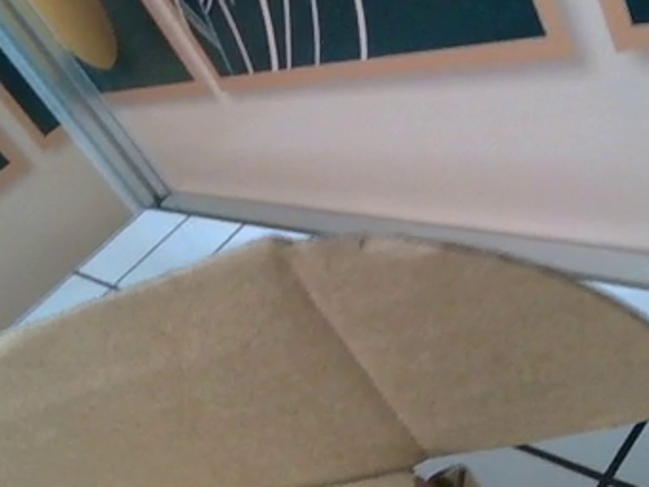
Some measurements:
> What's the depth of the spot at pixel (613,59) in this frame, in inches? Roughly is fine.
About 13 inches from the camera.
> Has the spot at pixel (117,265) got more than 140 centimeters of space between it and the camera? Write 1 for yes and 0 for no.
0
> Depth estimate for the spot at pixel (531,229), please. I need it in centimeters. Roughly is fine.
Looks like 43 centimeters.
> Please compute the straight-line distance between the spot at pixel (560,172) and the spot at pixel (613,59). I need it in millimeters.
That's roughly 79 millimeters.
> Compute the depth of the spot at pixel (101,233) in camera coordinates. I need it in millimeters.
It's roughly 847 millimeters from the lens.
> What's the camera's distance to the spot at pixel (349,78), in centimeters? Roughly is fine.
Roughly 47 centimeters.
